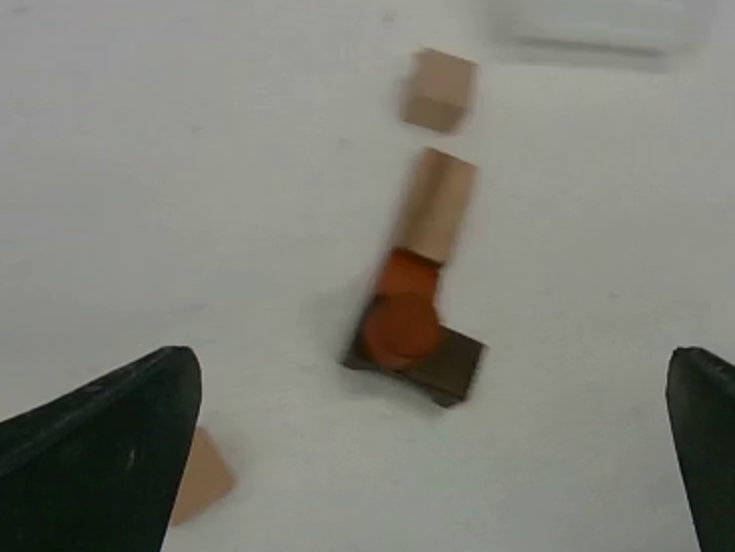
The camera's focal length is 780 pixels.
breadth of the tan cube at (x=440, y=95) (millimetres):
31
